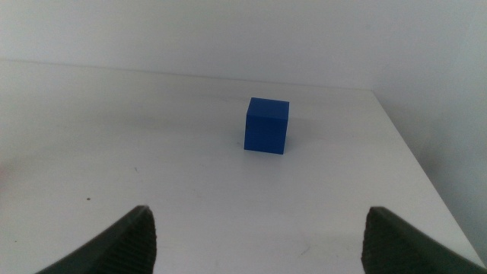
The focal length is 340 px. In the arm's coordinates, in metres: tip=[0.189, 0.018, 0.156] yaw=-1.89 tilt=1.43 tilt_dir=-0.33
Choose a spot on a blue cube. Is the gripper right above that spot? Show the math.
Blue cube: pixel (266, 125)
Spot straight below the gripper: below the image
Gap right in the image ≈ 0.028 m
Gap up in the image ≈ 0.288 m
Image right, in the arm's axes = (cos(yaw), sin(yaw)) = (cos(-1.89), sin(-1.89)) = (-0.314, -0.949)
Image up, in the arm's axes = (-sin(yaw), cos(yaw)) = (0.949, -0.314)
Move = gap right × image right + gap up × image up = 0.028 × (-0.314, -0.949) + 0.288 × (0.949, -0.314) = (0.265, -0.117) m
Goal = tip + move = (0.189, 0.018) + (0.265, -0.117) = (0.454, -0.099) m
Distance to move = √(0.265² + (-0.117)²) = 0.290 m
Lined up (within 0.02 m)? 0.290 ≥ 0.02, so no
